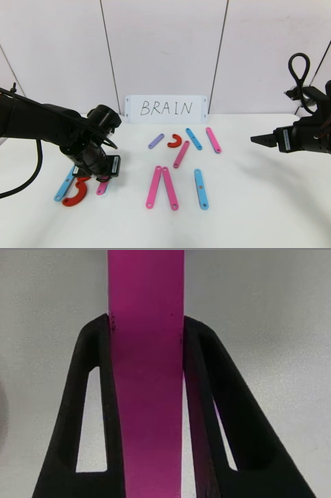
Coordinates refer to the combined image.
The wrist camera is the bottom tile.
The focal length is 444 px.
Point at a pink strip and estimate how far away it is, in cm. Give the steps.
Position in the image: (144, 312)
Edge pixels: (109, 327), (184, 327)
Span in the image = 184 − 109 = 75 px
Actual span ≈ 1.9 cm
Distance from the camera = focal length × actual span / span in the image = 444 × 1.9 / 75 = 11.2 cm
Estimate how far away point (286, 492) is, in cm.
7.5
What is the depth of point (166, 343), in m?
0.117
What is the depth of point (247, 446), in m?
0.092
